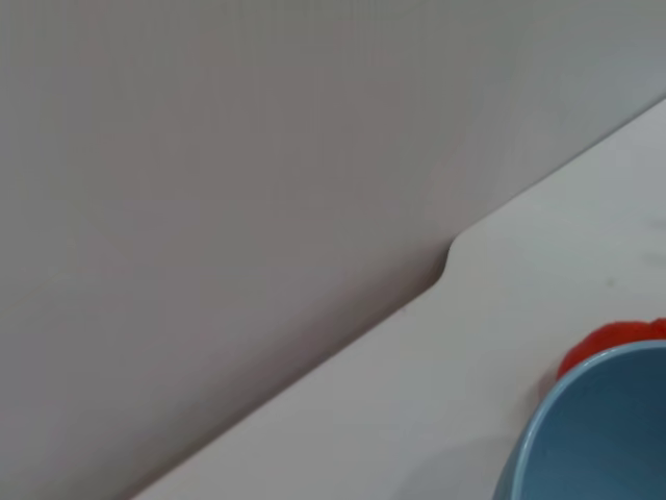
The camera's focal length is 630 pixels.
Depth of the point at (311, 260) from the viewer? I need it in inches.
Somewhere near 14.5 inches.
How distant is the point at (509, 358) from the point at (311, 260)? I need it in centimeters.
That's roughly 13.3 centimeters.
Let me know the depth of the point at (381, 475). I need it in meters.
0.329 meters.
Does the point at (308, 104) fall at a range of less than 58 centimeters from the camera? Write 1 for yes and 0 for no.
1
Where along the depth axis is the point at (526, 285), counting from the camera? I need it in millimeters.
It's roughly 429 millimeters from the lens.
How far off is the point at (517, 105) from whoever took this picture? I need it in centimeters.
About 44.2 centimeters.
